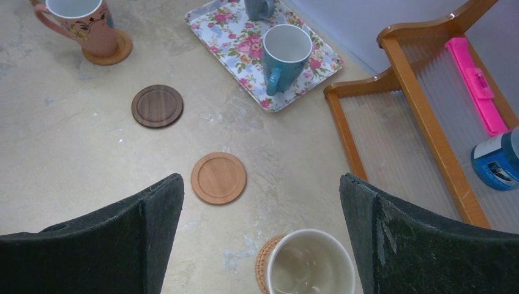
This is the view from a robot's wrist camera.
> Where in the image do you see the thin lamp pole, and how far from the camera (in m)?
not in this picture
> Locate the dark brown wooden coaster with one point.
(157,106)
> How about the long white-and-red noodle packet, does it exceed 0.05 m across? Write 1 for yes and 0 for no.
can't see any long white-and-red noodle packet
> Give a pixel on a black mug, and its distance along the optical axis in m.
not found
> How wide does the smooth tan wooden coaster near (218,177) measure (m)?
0.091 m
